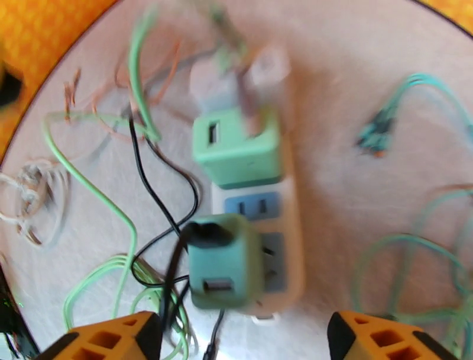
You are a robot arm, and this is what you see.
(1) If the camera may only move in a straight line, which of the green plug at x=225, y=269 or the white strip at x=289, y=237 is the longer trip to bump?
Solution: The white strip
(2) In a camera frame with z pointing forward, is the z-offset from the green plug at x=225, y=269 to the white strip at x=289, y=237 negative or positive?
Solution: Positive
